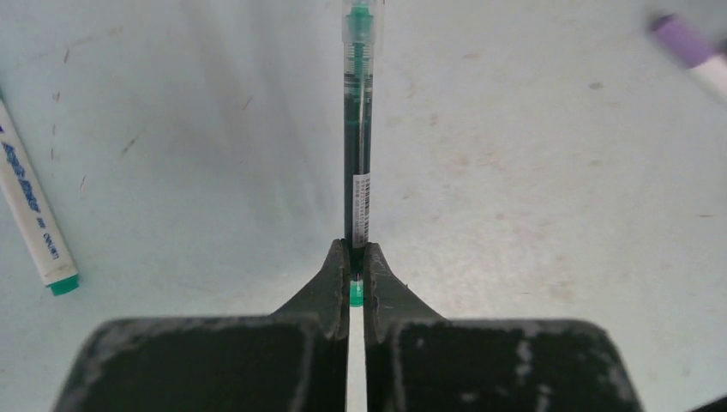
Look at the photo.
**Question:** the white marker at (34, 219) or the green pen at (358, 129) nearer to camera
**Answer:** Going with the green pen.

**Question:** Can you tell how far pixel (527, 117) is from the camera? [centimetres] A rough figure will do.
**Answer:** The camera is 19 centimetres from pixel (527, 117).

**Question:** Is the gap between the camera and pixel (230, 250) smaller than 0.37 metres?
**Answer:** yep

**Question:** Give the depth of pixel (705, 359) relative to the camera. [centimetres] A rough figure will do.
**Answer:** The depth is 22 centimetres.

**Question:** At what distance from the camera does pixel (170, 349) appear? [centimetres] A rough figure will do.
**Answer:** Pixel (170, 349) sits about 3 centimetres away.

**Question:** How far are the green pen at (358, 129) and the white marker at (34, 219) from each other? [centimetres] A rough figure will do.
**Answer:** That's roughly 16 centimetres.

